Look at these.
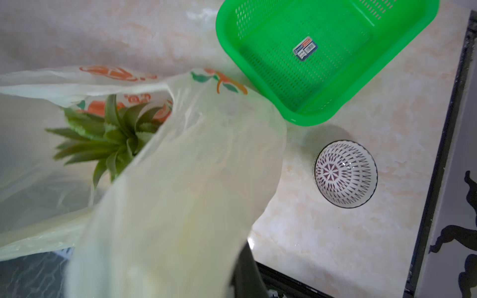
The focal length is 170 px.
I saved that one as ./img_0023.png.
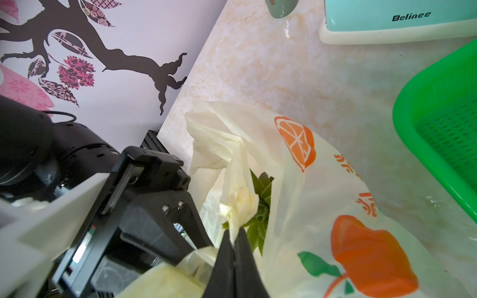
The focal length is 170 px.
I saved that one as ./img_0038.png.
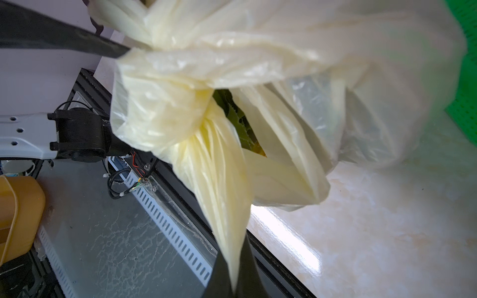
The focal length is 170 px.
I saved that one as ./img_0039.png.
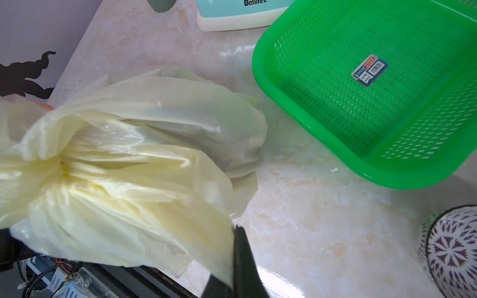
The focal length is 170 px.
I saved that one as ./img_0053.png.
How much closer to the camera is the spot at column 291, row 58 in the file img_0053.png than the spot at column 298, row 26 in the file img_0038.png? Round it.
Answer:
12 centimetres.
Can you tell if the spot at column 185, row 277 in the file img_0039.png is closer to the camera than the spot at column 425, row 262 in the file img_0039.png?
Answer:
No.
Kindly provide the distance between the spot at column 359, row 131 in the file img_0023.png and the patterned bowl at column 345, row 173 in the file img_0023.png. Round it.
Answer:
10 centimetres.
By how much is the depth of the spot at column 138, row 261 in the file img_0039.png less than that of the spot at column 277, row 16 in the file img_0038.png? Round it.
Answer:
6 centimetres.
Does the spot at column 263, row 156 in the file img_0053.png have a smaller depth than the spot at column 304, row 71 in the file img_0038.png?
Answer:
Yes.
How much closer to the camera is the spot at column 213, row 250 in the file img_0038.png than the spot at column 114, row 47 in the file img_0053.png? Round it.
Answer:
36 centimetres.
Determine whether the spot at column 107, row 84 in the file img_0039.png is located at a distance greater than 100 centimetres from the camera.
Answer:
No.
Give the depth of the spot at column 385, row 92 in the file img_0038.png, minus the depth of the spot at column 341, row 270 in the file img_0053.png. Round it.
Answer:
6 centimetres.
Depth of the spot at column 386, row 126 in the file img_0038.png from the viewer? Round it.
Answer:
30 centimetres.
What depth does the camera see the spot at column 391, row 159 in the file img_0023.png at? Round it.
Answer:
37 centimetres.
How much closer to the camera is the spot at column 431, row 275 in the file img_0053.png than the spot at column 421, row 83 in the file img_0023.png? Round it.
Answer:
18 centimetres.
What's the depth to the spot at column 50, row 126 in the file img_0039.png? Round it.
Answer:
27 centimetres.
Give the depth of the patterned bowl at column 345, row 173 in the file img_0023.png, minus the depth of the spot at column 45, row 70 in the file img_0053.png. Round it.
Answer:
-16 centimetres.
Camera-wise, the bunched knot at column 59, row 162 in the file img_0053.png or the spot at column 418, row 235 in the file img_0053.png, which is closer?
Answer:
The bunched knot at column 59, row 162 in the file img_0053.png.
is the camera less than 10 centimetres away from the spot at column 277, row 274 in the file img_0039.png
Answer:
No.
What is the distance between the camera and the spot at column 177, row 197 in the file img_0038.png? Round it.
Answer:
14 centimetres.
